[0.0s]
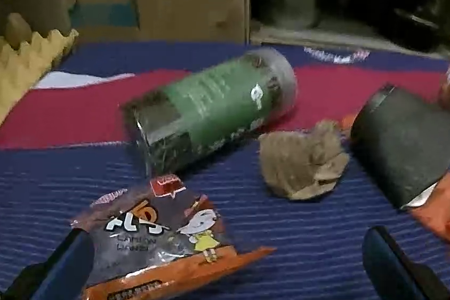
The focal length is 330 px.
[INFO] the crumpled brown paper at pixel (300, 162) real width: 4.4 cm
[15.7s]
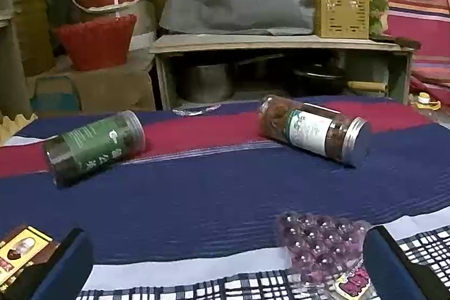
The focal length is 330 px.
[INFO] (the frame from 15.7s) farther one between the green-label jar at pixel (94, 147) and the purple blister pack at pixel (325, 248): the green-label jar
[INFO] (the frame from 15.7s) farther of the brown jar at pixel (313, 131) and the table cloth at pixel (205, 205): the brown jar
